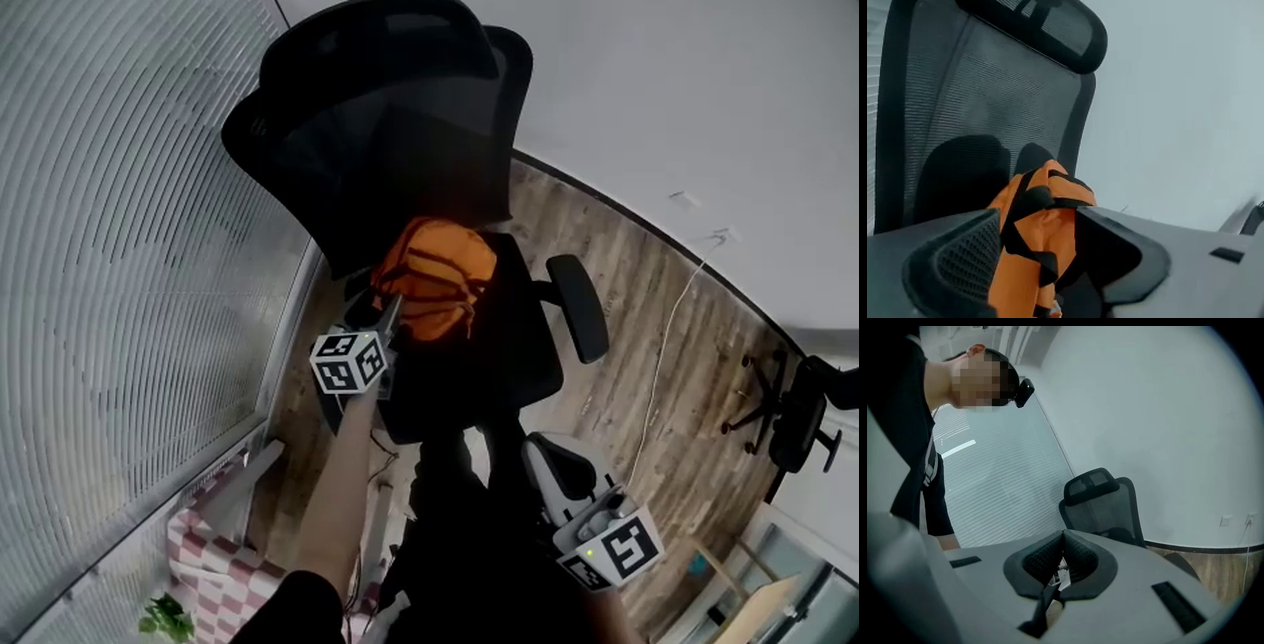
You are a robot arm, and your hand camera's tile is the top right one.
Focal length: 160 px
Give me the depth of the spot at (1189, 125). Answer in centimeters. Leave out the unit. 67.5
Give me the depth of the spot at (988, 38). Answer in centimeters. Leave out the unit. 22.6
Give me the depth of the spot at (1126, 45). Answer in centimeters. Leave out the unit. 56.5
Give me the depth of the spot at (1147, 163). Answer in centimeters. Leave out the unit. 75.8
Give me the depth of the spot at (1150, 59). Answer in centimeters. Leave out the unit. 59.1
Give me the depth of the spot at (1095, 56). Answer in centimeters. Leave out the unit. 36.0
